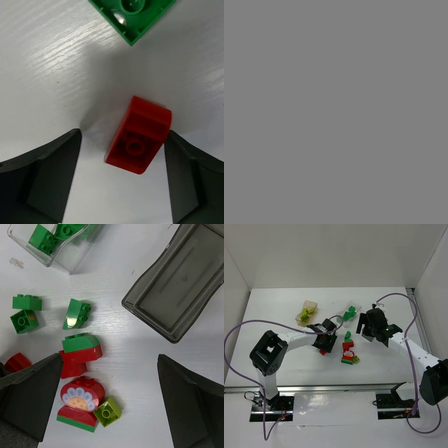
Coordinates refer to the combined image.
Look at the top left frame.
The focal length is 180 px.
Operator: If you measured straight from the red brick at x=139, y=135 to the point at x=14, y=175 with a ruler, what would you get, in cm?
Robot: 8.4
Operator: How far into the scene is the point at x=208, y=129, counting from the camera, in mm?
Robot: 143
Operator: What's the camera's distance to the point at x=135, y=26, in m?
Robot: 0.097
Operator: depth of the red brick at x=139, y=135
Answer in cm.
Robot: 13.1
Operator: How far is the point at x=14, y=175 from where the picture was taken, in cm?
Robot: 6.7
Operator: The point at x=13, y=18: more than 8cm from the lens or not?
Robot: yes
